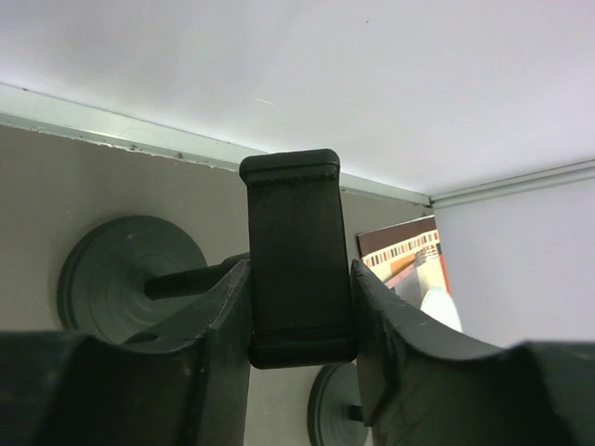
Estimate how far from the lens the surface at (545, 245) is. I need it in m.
0.722 m.
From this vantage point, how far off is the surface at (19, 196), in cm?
22.9 cm.
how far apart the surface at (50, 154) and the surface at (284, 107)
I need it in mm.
187 mm.
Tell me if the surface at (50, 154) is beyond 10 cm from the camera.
Yes.
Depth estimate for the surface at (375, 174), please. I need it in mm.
589 mm.
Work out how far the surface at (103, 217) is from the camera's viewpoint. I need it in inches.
10.5 in.
